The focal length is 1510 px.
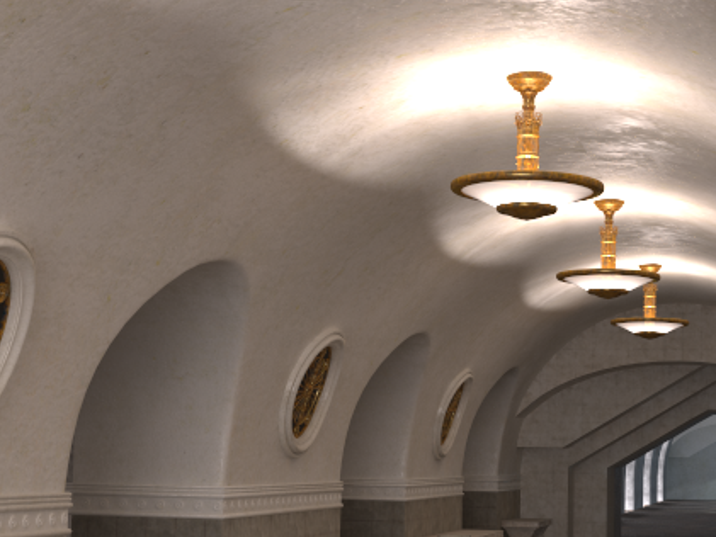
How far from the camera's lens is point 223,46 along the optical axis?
8.17 meters

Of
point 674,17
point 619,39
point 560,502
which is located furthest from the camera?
point 560,502

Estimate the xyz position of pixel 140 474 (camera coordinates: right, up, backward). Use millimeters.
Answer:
(-1745, -1668, -12288)

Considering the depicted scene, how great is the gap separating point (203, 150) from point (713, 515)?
35384 mm

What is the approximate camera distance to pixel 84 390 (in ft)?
31.3

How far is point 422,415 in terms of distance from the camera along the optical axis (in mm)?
18177

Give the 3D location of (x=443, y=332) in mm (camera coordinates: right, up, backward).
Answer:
(974, -728, -17176)

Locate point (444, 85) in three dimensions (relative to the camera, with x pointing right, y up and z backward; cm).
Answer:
(58, 121, -1000)

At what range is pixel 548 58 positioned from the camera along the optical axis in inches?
372

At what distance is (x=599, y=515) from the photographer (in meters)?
26.0

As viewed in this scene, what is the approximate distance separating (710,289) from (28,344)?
1417 cm

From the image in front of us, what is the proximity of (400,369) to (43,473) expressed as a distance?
341 inches

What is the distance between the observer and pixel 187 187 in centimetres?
945

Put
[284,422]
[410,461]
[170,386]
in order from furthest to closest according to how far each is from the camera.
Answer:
[410,461] > [284,422] > [170,386]

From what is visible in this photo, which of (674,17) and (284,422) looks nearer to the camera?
(674,17)

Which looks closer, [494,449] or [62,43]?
[62,43]

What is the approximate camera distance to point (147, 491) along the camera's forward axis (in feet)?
40.2

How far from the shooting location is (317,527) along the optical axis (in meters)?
14.4

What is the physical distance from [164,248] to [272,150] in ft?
3.10

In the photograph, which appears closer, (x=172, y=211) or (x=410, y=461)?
(x=172, y=211)

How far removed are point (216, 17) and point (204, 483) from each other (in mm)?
5277

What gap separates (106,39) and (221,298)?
4.33 meters

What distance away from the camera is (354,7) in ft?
27.1
